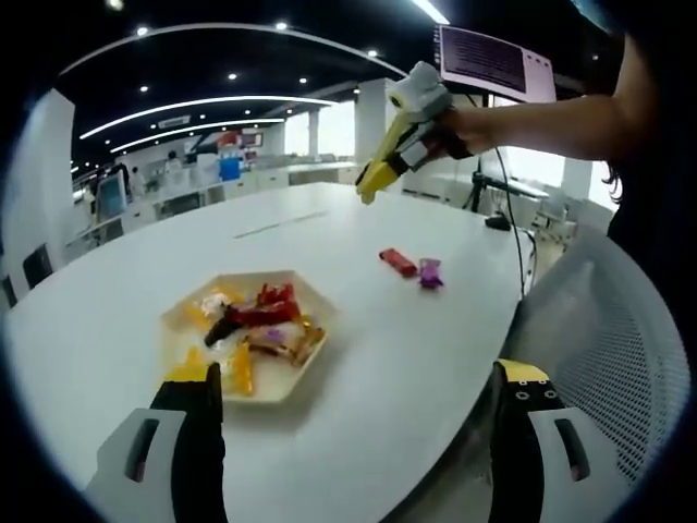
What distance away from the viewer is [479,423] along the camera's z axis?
142 millimetres

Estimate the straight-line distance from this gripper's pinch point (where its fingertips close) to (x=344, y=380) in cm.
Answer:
8.8

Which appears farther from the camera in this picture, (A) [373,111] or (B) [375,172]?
(A) [373,111]

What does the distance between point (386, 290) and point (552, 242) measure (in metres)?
3.912

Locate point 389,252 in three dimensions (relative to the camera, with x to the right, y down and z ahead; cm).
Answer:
(6.0, -2.5, 41.7)

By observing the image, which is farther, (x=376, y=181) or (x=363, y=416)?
(x=376, y=181)

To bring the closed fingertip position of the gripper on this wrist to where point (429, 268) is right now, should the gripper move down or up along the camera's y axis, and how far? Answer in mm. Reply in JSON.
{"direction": "up", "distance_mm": 46}

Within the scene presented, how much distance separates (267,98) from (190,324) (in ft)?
18.865

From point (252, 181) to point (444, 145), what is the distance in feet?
8.031

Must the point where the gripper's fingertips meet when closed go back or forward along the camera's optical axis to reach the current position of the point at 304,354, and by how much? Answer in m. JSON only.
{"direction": "forward", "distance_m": 0.073}

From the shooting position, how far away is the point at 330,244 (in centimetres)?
47.6

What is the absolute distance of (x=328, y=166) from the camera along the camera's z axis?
3.146 metres

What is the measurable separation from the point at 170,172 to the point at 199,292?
2.273 metres

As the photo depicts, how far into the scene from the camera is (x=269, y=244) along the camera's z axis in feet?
1.576

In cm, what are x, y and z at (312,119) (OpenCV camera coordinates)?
(-116.6, -387.7, 512.5)

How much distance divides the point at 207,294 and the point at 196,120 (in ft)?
22.600

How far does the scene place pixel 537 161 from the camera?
9.264 ft

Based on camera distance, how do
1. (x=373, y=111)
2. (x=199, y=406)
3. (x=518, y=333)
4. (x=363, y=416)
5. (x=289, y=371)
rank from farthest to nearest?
(x=373, y=111) → (x=518, y=333) → (x=289, y=371) → (x=363, y=416) → (x=199, y=406)

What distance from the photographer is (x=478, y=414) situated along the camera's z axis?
0.496ft

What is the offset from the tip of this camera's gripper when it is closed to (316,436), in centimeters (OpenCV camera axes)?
(-2.8, 8.2, 1.7)

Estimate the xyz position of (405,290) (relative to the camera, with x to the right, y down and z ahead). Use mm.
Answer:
(72, 35, 329)

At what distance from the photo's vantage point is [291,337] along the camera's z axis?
0.204 meters

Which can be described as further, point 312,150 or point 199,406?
point 312,150

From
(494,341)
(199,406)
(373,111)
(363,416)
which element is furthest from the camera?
(373,111)

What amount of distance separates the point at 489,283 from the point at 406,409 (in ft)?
0.891

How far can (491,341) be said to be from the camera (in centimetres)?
22.9

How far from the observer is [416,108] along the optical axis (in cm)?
23.8
